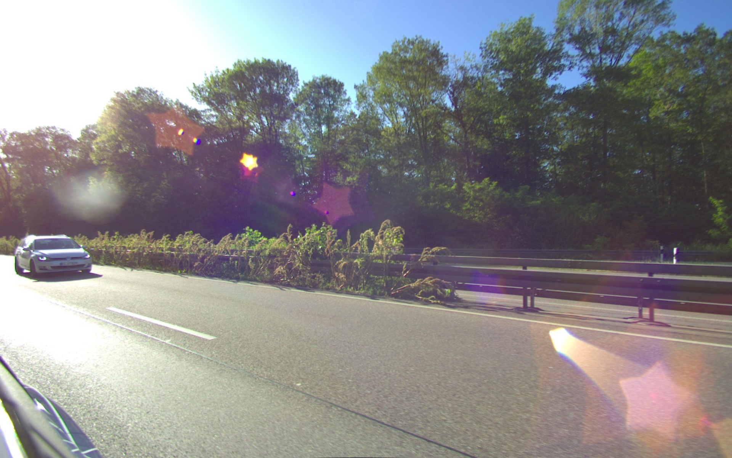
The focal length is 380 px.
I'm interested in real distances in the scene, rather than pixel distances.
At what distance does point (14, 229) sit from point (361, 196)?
272 feet

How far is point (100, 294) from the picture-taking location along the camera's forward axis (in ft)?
32.2

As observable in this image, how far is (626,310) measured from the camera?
30.4 ft

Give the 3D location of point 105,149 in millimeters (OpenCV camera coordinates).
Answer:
(-45674, -13594, 68261)

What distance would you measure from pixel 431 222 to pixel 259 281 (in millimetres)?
30103

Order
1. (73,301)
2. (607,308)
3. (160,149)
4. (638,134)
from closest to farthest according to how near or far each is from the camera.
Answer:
(73,301), (607,308), (638,134), (160,149)

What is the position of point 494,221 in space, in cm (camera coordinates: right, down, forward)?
(1247, -53, 3540)

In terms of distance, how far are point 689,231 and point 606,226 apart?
39.7 feet

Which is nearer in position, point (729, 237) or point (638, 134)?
point (729, 237)

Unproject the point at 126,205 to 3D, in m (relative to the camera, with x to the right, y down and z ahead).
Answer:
(-34.62, -3.18, 56.36)

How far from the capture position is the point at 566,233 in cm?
3222

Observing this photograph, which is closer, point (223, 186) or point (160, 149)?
point (223, 186)

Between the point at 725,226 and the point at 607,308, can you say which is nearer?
the point at 607,308

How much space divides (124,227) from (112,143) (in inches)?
1078

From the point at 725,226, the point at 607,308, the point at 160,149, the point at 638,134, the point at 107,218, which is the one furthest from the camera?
the point at 160,149

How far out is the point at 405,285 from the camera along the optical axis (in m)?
9.76

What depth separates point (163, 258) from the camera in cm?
1588

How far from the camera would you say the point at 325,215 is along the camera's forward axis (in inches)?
1693

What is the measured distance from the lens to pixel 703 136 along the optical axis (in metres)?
41.0

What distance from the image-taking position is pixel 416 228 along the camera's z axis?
3743 cm

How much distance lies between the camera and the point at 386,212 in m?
37.2

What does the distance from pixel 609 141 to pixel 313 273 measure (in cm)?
4225

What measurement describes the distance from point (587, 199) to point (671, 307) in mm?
34950
